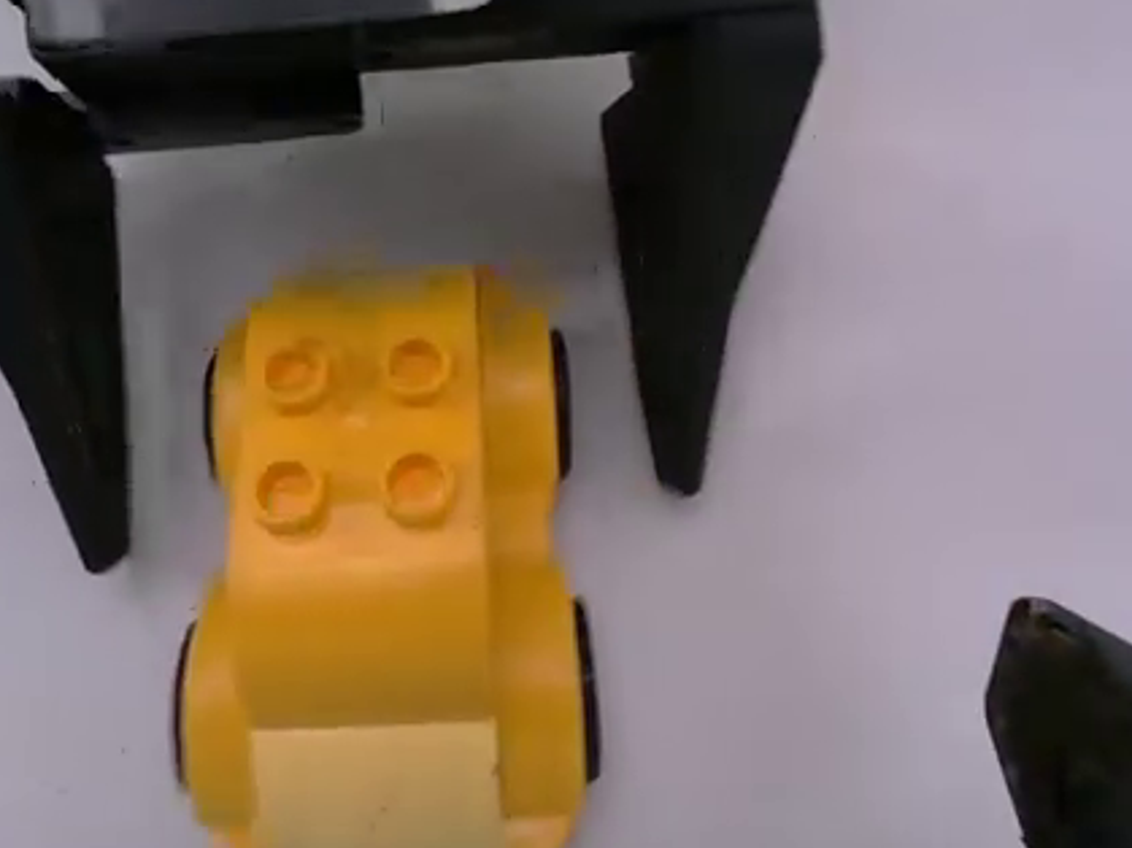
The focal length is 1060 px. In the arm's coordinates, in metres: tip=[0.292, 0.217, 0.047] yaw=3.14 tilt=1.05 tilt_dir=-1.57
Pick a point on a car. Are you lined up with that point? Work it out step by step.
Car: at (376, 617)
Spot straight below the gripper: (482, 764)
Offset right in the image ~ -0.013 m
Offset up in the image ~ 0.015 m
Image right, in the arm's axes = (cos(yaw), sin(yaw)) = (cos(3.14), sin(3.14)) = (-1.000, 0.002)
Image up, in the arm's axes = (-sin(yaw), cos(yaw)) = (-0.002, -1.000)
Move = offset right * image right + offset up * image up = -0.013 * (-1.000, 0.002) + 0.015 * (-0.002, -1.000) = (0.013, -0.015) m
New position = tip + move = (0.292, 0.217) + (0.013, -0.015) = (0.305, 0.202) m
Distance to move = sqrt(0.013**2 + (-0.015)**2) = 0.01985 m
Lined up (within 0.02 m)? 0.01985 < 0.02, so yes
